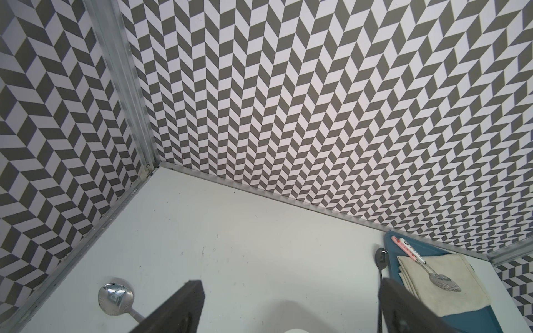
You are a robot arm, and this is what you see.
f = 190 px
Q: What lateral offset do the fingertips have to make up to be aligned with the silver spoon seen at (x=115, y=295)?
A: Probably 28 centimetres left.
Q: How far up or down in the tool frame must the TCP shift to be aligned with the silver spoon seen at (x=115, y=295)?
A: The gripper should go 23 centimetres down.
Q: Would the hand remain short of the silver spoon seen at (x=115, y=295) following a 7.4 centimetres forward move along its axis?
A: Yes
